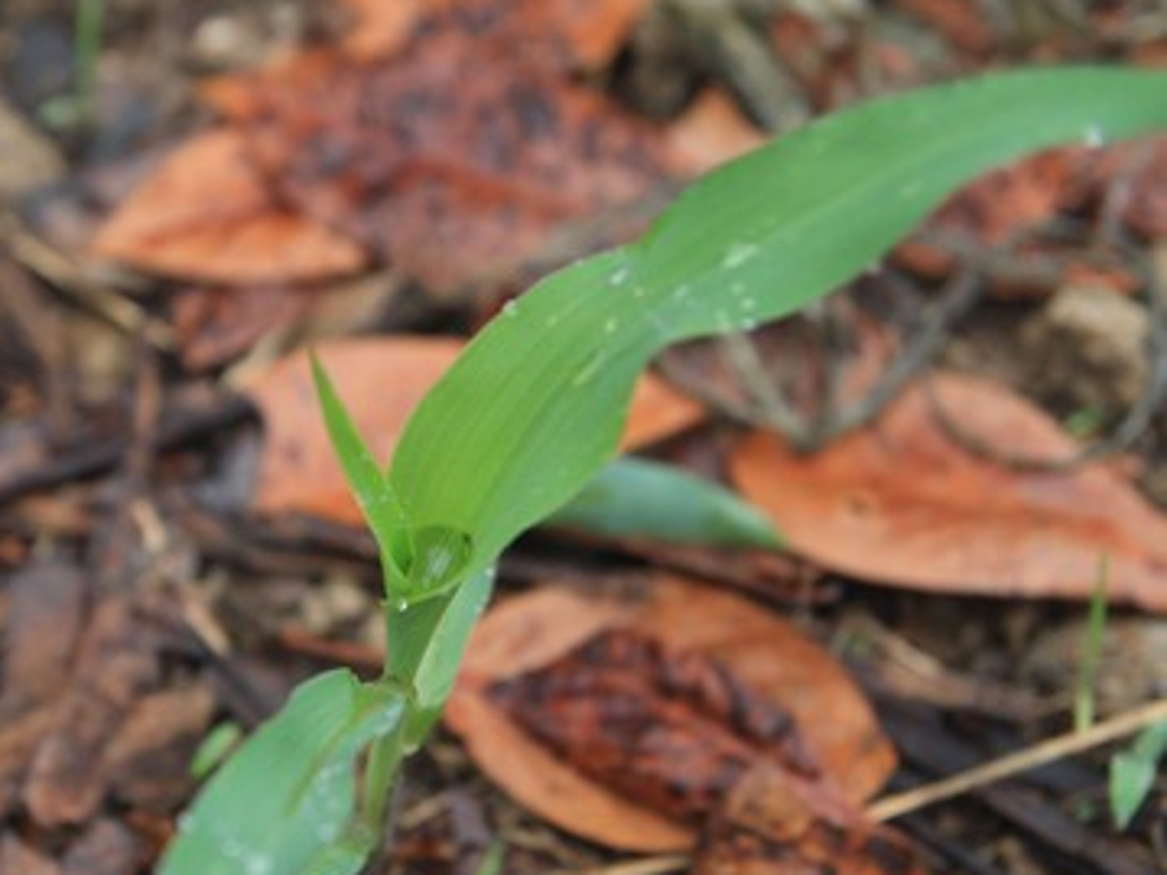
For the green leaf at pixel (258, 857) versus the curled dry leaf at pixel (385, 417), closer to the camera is the green leaf.
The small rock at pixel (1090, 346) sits 48.0 centimeters from the camera.
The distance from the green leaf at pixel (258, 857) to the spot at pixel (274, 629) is 11.3 centimeters.
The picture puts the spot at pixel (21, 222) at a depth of 51.5 centimeters.
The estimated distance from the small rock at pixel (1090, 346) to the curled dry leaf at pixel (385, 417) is 12.1 centimeters.
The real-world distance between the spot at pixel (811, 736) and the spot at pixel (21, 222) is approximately 17.8 centimeters.
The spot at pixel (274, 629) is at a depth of 45.6 centimeters.
